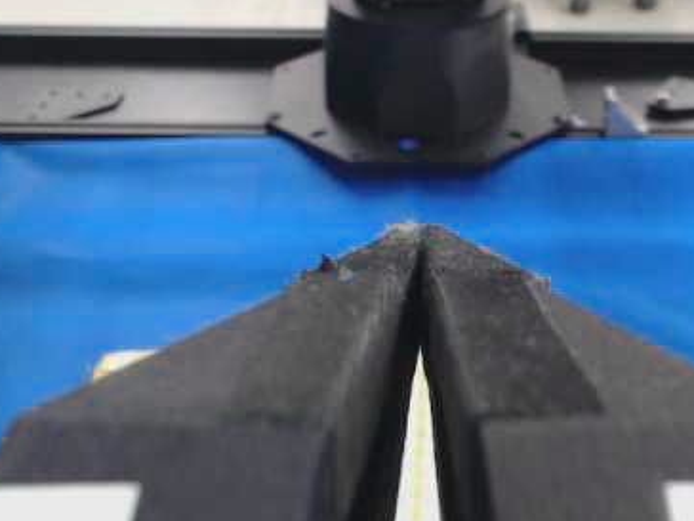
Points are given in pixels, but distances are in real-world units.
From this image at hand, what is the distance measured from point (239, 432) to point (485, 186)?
0.654m

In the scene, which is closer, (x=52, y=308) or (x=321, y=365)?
(x=321, y=365)

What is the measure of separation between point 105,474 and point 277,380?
0.017 metres

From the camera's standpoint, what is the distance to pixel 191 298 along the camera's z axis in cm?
63.4

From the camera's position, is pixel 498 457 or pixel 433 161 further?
pixel 433 161

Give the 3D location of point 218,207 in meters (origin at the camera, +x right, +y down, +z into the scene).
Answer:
(-0.075, -0.031, 0.710)

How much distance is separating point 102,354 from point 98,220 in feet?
0.417

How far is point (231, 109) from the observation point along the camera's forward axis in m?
0.820

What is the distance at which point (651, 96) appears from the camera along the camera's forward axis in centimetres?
83.1

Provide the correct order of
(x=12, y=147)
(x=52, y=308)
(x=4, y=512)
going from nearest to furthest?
(x=4, y=512), (x=52, y=308), (x=12, y=147)

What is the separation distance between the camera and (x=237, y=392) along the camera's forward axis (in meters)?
0.085

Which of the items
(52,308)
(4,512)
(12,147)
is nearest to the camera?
(4,512)

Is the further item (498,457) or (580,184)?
(580,184)

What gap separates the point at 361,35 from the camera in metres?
0.711

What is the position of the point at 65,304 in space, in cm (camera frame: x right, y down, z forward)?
(-14.4, 2.2, 63.1)

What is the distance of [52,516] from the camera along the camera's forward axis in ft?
0.234

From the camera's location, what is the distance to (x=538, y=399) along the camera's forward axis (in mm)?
84

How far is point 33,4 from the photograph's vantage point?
3080mm

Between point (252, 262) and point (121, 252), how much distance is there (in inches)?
2.89

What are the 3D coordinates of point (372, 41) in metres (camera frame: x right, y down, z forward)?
(0.015, -0.129, 0.708)

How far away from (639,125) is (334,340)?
2.282ft

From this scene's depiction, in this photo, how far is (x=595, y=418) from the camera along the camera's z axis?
0.079 meters

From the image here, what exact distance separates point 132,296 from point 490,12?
265 mm
